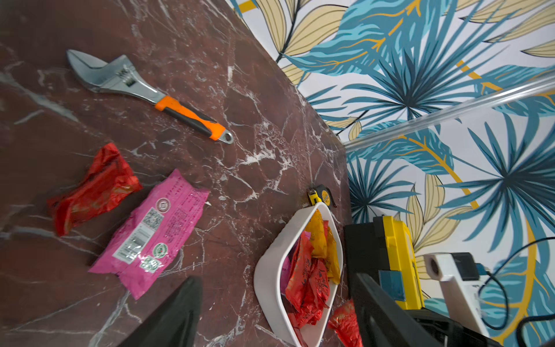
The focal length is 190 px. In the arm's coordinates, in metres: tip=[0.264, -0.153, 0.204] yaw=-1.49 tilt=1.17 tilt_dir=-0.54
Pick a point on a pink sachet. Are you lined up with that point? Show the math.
Pink sachet: at (145, 245)
Where the gripper would land if it went straight down: (138, 270)
Error right in the image ≈ 0.001 m
Error up in the image ≈ 0.021 m
Image right, in the arm's axes = (cos(yaw), sin(yaw)) = (cos(-1.49), sin(-1.49)) = (0.081, -0.997)
Image up, in the arm's axes = (-sin(yaw), cos(yaw)) = (0.997, 0.081)
Move = error right × image right + error up × image up = 0.001 × (0.081, -0.997) + 0.021 × (0.997, 0.081) = (0.021, 0.001) m
Target = tip + move = (0.264, -0.153) + (0.021, 0.001) = (0.285, -0.152) m
Distance to move = √(0.021² + 0.001²) = 0.021 m
Lined up (within 0.02 m)? 0.021 ≥ 0.02, so no
